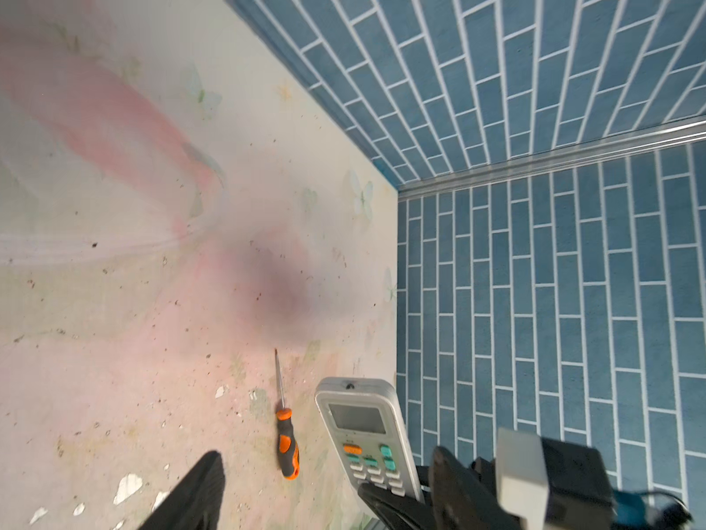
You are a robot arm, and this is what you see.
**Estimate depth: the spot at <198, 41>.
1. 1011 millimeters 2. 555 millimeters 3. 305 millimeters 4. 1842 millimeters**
3.

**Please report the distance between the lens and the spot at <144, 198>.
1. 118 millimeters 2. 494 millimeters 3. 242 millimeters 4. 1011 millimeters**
3.

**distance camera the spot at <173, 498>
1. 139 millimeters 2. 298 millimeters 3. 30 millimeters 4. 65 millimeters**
4.

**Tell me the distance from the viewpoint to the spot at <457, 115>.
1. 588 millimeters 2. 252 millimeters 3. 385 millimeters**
1.

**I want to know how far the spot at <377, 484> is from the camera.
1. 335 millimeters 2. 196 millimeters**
2.

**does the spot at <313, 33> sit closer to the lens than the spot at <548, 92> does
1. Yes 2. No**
1.

